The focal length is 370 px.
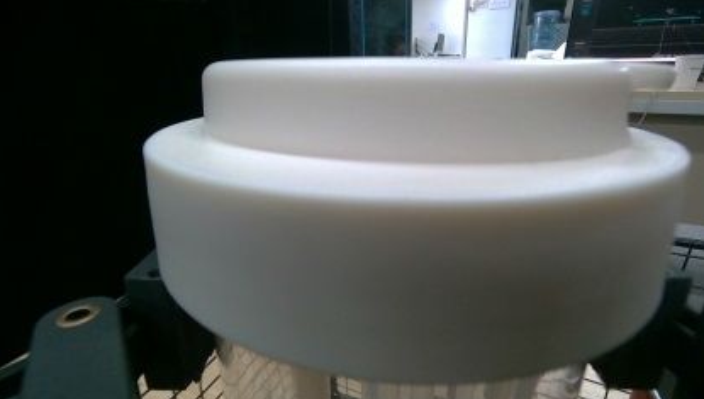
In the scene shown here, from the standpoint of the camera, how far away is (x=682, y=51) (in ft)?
4.420

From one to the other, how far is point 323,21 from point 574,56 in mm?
1041

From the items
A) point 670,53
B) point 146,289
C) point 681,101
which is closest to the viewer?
point 146,289

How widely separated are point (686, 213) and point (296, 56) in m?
1.345

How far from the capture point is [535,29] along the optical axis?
13.048 ft

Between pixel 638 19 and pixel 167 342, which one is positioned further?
pixel 638 19

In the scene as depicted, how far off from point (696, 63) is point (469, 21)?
144.69 inches

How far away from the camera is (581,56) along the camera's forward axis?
1468mm

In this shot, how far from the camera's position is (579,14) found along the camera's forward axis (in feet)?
4.764

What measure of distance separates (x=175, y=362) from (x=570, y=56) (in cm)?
178.9

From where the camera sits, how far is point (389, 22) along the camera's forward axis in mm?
1537

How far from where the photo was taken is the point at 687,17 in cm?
132.9

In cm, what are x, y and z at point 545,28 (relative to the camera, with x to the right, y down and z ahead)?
(204.7, -181.5, 387.3)

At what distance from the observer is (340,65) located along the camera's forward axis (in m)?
0.057

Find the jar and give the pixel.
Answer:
(419,252)

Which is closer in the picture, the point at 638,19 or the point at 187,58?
the point at 187,58

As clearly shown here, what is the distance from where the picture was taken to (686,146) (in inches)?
43.38

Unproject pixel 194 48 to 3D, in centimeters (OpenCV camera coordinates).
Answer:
(-49.1, -47.0, 114.2)
